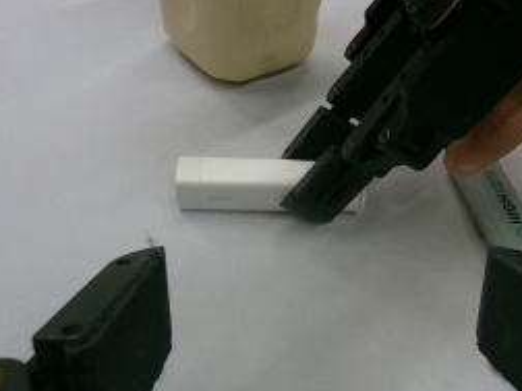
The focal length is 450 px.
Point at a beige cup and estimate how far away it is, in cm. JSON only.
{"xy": [245, 34], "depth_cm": 25.5}
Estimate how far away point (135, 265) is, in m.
0.089
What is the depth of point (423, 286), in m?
0.208
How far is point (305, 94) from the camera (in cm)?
29.3
